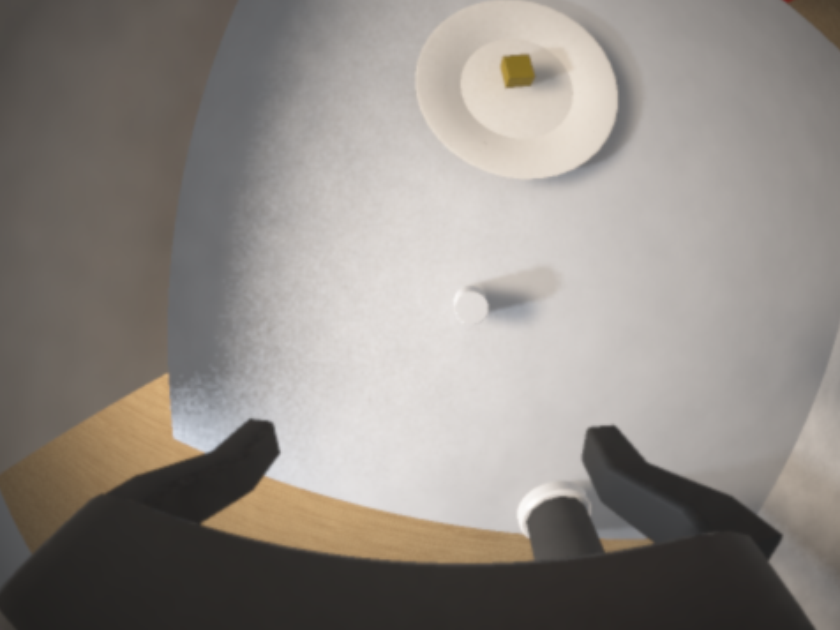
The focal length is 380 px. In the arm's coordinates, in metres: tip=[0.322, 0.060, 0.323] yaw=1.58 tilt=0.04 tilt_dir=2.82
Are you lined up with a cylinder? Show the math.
Cylinder: pixel (472, 306)
Spot straight below the gripper: (446, 297)
Gap right in the picture ~ 0.023 m
Gap up in the picture ~ -0.002 m
Picture right, in the arm's axes = (cos(yaw), sin(yaw)) = (cos(1.58), sin(1.58)) = (-0.009, 1.000)
Picture up, in the arm's axes = (-sin(yaw), cos(yaw)) = (-1.000, -0.009)
Move = gap right * picture right + gap up * picture up = 0.023 * (-0.009, 1.000) + (-0.002) * (-1.000, -0.009) = (0.002, 0.023) m
Goal = tip + move = (0.322, 0.060) + (0.002, 0.023) = (0.324, 0.083) m
Distance to move = sqrt(0.002**2 + 0.023**2) = 0.023 m
Lined up (within 0.02 m)? 0.023 >= 0.02, so no
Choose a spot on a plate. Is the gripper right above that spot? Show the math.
Plate: pixel (521, 115)
Spot straight below the gripper: (446, 297)
Gap right in the picture ~ 0.073 m
Gap up in the picture ~ 0.176 m
Picture right, in the arm's axes = (cos(yaw), sin(yaw)) = (cos(1.58), sin(1.58)) = (-0.009, 1.000)
Picture up, in the arm's axes = (-sin(yaw), cos(yaw)) = (-1.000, -0.009)
Move = gap right * picture right + gap up * picture up = 0.073 * (-0.009, 1.000) + 0.176 * (-1.000, -0.009) = (-0.177, 0.071) m
Goal = tip + move = (0.322, 0.060) + (-0.177, 0.071) = (0.145, 0.131) m
Distance to move = sqrt((-0.177)**2 + 0.071**2) = 0.191 m
Lined up (within 0.02 m)? 0.191 >= 0.02, so no
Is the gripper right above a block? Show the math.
Block: pixel (517, 71)
Spot straight below the gripper: (446, 297)
Gap right in the picture ~ 0.067 m
Gap up in the picture ~ 0.212 m
Picture right, in the arm's axes = (cos(yaw), sin(yaw)) = (cos(1.58), sin(1.58)) = (-0.009, 1.000)
Picture up, in the arm's axes = (-sin(yaw), cos(yaw)) = (-1.000, -0.009)
Move = gap right * picture right + gap up * picture up = 0.067 * (-0.009, 1.000) + 0.212 * (-1.000, -0.009) = (-0.213, 0.065) m
Goal = tip + move = (0.322, 0.060) + (-0.213, 0.065) = (0.109, 0.125) m
Distance to move = sqrt((-0.213)**2 + 0.065**2) = 0.223 m
Lined up (within 0.02 m)? 0.223 >= 0.02, so no
